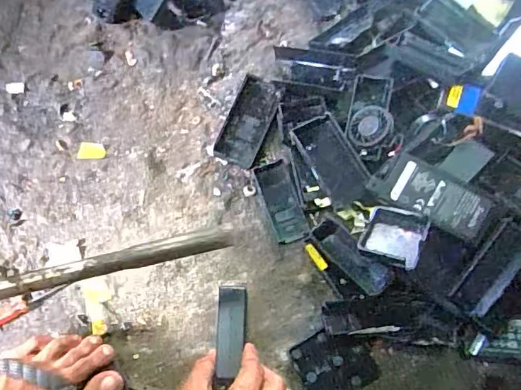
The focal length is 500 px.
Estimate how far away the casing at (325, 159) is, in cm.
53.1
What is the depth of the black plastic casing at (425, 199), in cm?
48.2
